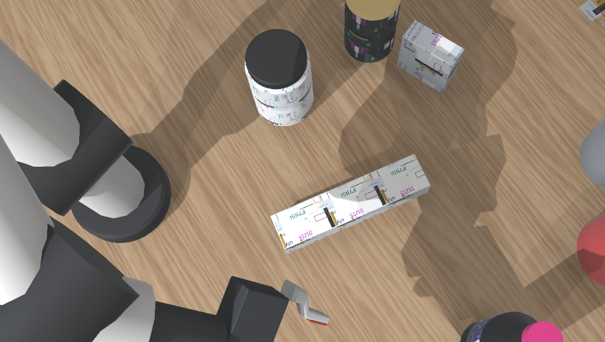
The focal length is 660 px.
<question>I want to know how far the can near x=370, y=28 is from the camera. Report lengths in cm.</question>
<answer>About 78.8cm</answer>
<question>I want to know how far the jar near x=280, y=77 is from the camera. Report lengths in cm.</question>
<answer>About 73.9cm</answer>
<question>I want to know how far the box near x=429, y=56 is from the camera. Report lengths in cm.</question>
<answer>About 80.0cm</answer>
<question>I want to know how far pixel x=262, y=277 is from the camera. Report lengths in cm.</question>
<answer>About 80.9cm</answer>
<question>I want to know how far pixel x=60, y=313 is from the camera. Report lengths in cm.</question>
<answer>About 43.4cm</answer>
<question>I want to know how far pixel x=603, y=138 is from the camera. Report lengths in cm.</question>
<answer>About 75.5cm</answer>
